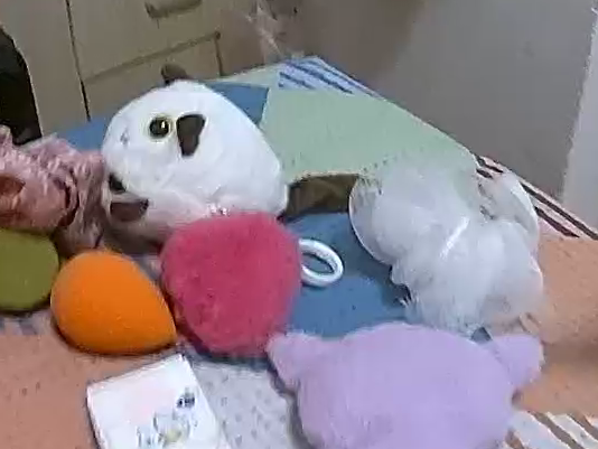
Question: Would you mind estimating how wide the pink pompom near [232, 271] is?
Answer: 5.6 centimeters

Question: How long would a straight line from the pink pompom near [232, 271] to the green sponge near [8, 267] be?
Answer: 9.8 centimeters

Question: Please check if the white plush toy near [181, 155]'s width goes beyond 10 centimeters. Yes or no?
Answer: no

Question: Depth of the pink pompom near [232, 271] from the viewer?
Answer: 33.3 centimeters

